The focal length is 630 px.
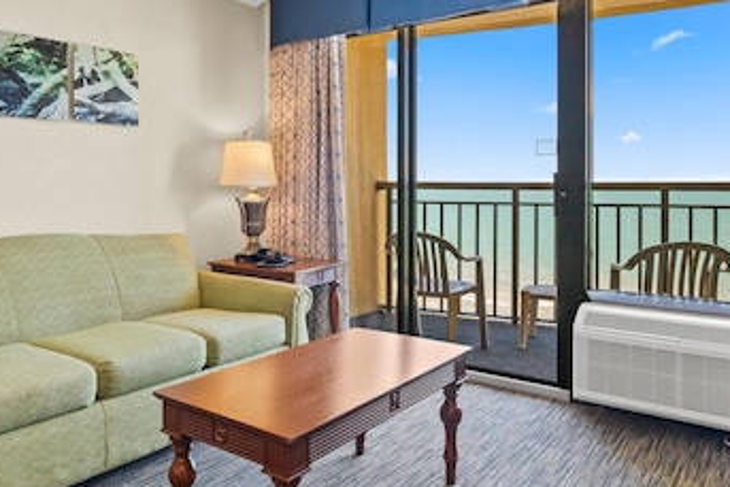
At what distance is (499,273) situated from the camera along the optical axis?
199 inches

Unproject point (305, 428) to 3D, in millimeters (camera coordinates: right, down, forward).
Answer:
(-170, 497, 1770)

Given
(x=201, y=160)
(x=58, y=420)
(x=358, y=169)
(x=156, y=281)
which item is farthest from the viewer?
(x=358, y=169)

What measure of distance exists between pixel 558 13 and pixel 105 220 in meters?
2.69

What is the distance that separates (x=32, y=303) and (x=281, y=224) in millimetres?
1857

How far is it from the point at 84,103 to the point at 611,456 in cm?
302

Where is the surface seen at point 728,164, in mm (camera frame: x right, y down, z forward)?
(2086, -474, 3830)

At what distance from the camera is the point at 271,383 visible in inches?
84.5

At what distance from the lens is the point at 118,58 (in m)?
3.33

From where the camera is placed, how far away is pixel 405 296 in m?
4.04

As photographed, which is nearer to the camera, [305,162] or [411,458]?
[411,458]

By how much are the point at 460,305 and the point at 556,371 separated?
3.77 ft

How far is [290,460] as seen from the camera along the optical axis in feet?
5.64

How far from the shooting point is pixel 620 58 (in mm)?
3449

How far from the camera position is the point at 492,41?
15.1ft

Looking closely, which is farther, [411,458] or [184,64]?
[184,64]

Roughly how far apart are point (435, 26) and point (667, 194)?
184 centimetres

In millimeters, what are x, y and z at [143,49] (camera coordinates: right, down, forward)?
(-1300, -1137, 3504)

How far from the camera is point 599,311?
10.8ft

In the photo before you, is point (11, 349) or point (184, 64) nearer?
point (11, 349)

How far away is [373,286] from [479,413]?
6.26 feet

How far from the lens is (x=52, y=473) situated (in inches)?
88.0

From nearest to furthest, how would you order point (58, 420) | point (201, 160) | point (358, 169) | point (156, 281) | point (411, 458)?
point (58, 420), point (411, 458), point (156, 281), point (201, 160), point (358, 169)
